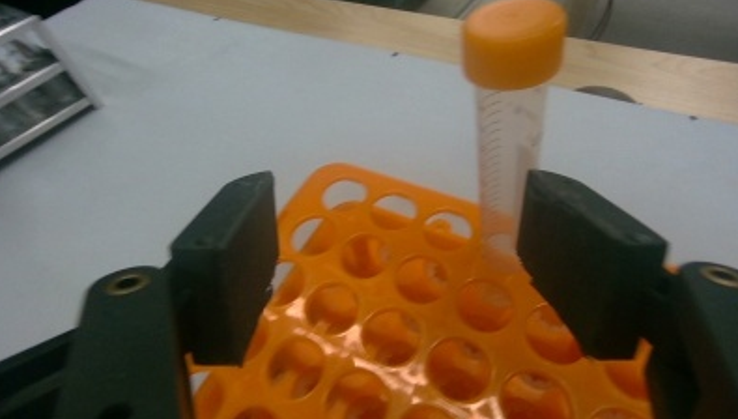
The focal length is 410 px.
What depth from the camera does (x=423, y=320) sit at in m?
0.131

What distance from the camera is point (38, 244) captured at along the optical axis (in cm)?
23.7

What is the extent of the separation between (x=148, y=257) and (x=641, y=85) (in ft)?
1.138

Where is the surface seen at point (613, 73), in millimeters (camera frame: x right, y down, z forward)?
(185, -103, 304)

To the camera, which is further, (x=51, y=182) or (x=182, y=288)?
(x=51, y=182)

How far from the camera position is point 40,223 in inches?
9.73

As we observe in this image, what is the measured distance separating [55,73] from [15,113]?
0.038 metres

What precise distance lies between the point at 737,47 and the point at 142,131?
180.1 centimetres

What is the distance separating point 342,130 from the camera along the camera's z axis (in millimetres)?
268

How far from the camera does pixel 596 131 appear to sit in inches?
9.42

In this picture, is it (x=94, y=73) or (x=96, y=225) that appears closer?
(x=96, y=225)

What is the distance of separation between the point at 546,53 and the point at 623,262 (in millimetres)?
43

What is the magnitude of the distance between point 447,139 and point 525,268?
16.4 centimetres

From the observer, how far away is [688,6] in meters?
1.525

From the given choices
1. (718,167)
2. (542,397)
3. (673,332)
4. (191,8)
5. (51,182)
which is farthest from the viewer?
(191,8)

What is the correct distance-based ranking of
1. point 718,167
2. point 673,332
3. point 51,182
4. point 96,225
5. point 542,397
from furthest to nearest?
point 51,182, point 96,225, point 718,167, point 542,397, point 673,332

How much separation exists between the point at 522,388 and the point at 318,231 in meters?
0.088

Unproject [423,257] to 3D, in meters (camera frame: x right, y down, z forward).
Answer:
(0.019, 0.017, 0.146)

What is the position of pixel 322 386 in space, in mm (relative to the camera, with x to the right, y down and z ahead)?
(-14, 53, 122)

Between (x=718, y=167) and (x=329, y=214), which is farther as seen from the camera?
(x=718, y=167)

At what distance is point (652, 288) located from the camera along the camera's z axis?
0.069 m

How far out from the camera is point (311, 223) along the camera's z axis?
16.6 centimetres

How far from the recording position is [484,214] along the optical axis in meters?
0.126
